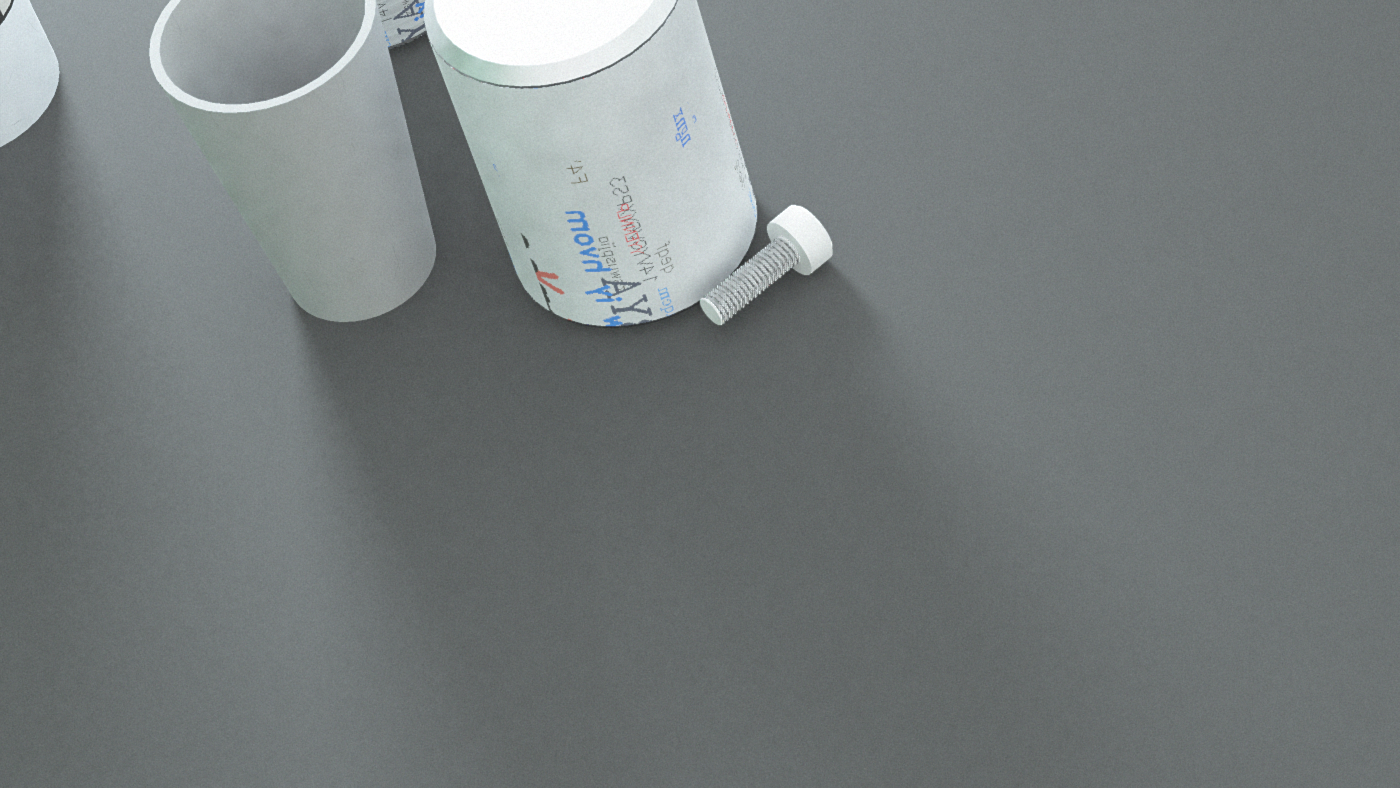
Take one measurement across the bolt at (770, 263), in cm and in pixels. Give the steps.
Actual size ≈ 4.2 cm
Edge pixels: (707, 315), (820, 223)
Apparent size = √((820 - 707)² + (315 - 223)²) = 146 px
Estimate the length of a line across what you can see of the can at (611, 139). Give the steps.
Actual size ≈ 7.2 cm
Edge pixels: (481, 178), (727, 105)
Apparent size = √((727 - 481)² + (178 - 105)²) = 257 px
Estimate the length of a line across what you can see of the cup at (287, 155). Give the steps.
Actual size ≈ 5.7 cm
Edge pixels: (215, 173), (406, 126)
Apparent size = √((406 - 215)² + (173 - 126)²) = 197 px
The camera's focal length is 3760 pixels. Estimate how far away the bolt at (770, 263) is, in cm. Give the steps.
Depth = focal length · actual size / apparent size = 3760 · 4.2 / 146 = 108.2 cm
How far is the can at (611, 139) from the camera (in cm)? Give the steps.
Depth = focal length · actual size / apparent size = 3760 · 7.2 / 257 = 105.3 cm
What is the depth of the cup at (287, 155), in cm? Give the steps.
Depth = focal length · actual size / apparent size = 3760 · 5.7 / 197 = 108.8 cm
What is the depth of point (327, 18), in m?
1.09
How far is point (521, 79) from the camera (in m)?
1.02
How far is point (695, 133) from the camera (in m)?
1.05
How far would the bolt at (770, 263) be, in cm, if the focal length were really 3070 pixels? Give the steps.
Depth = focal length · actual size / apparent size = 3070 · 4.2 / 146 = 88.3 cm
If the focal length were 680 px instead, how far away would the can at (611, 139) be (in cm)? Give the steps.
Depth = focal length · actual size / apparent size = 680 · 7.2 / 257 = 19.1 cm
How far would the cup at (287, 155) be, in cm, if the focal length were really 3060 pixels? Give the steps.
Depth = focal length · actual size / apparent size = 3060 · 5.7 / 197 = 88.5 cm
